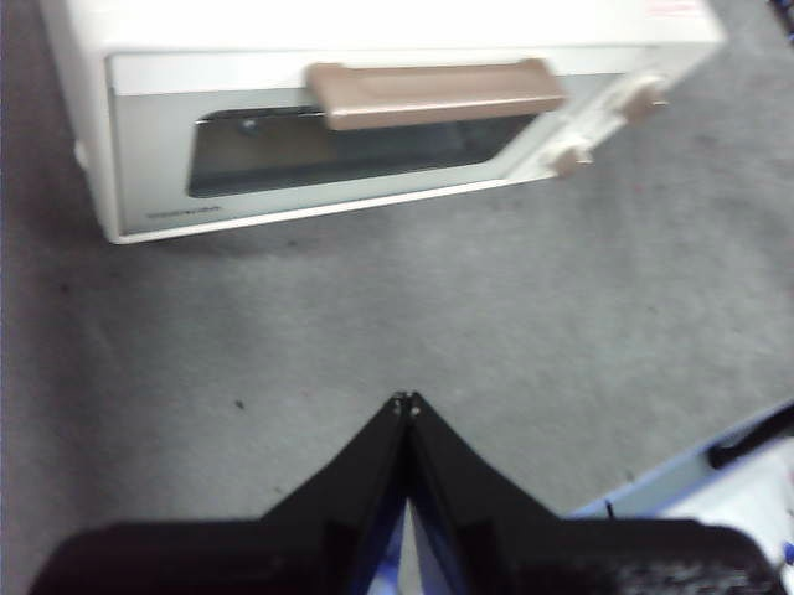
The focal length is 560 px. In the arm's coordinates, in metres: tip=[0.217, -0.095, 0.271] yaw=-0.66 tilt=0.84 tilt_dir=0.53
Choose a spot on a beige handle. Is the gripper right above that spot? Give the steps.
Beige handle: pixel (360, 98)
Where the gripper would land: (247, 505)
Gap right in the picture ≈ 0.003 m
Gap up in the picture ≈ 0.145 m
Picture right, in the arm's axes = (cos(yaw), sin(yaw)) = (cos(-0.66), sin(-0.66)) = (0.790, -0.613)
Picture up, in the arm's axes = (-sin(yaw), cos(yaw)) = (0.613, 0.790)
Move = gap right × picture right + gap up × picture up = 0.003 × (0.790, -0.613) + 0.145 × (0.613, 0.790) = (0.091, 0.113) m
Target = tip + move = (0.217, -0.095) + (0.091, 0.113) = (0.308, 0.018) m
Length of the move = √(0.091² + 0.113²) = 0.145 m
Lined up (within 0.02 m)? 0.145 ≥ 0.02, so no
